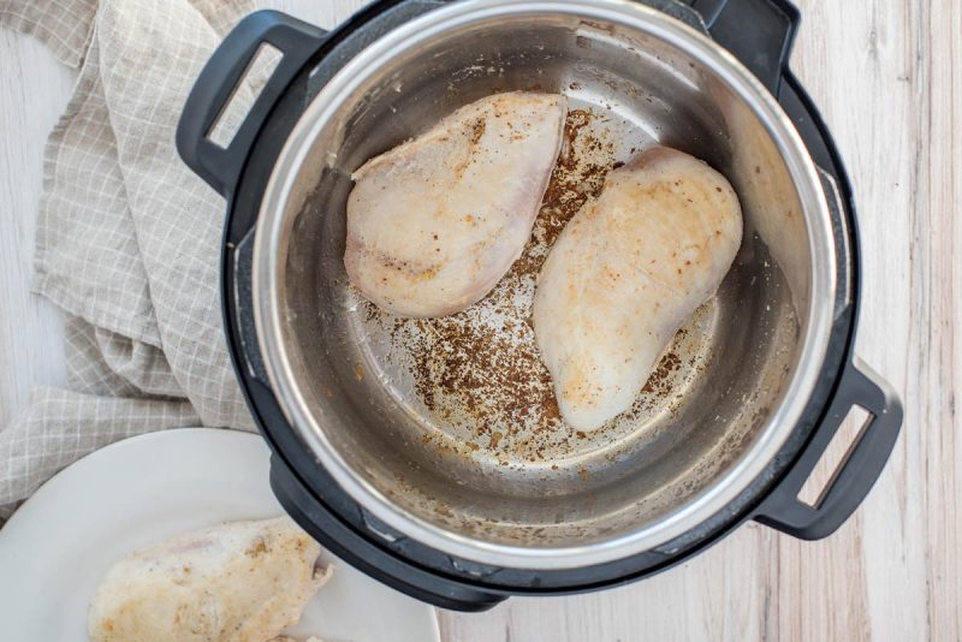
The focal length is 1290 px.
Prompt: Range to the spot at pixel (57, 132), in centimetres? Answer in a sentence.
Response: The spot at pixel (57, 132) sits 62.7 cm from the camera.

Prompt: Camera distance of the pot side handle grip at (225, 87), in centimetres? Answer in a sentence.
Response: From the viewpoint of this photo, the pot side handle grip at (225, 87) is 50.9 cm away.

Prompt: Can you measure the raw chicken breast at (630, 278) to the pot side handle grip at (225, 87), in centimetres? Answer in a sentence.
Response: The distance separating the raw chicken breast at (630, 278) and the pot side handle grip at (225, 87) is roughly 19.3 cm.

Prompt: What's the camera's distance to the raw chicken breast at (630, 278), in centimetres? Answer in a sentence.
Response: The camera depth at the raw chicken breast at (630, 278) is 57.1 cm.

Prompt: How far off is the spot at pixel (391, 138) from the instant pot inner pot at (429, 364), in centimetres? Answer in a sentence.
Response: A string stretched from the instant pot inner pot at (429, 364) to the spot at pixel (391, 138) would measure 11.2 cm.

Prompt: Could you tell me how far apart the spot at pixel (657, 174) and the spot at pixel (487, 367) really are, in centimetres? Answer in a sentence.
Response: Going straight from the spot at pixel (657, 174) to the spot at pixel (487, 367) covers 12.5 cm.

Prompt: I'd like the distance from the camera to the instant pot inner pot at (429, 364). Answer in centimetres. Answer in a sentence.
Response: The instant pot inner pot at (429, 364) sits 62.7 cm from the camera.

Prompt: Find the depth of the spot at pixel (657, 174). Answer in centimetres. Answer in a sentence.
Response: The spot at pixel (657, 174) lies at roughly 58.3 cm from the camera.

